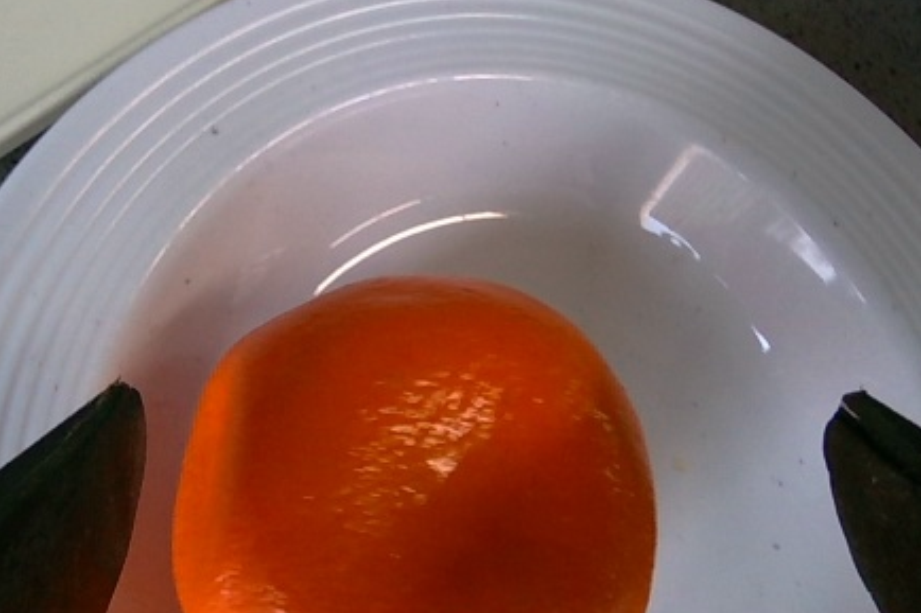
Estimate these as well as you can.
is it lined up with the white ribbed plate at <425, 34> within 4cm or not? yep
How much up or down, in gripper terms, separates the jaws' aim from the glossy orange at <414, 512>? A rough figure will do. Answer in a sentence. In the wrist view, the vertical jog that puts the tool tip in line with the glossy orange at <414, 512> is 1cm down.
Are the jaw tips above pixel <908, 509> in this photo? Yep.
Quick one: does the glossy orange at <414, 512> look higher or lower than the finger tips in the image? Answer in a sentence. The glossy orange at <414, 512> is lower in the image.
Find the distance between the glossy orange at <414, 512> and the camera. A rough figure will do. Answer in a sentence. The camera is separated from the glossy orange at <414, 512> by 10cm.
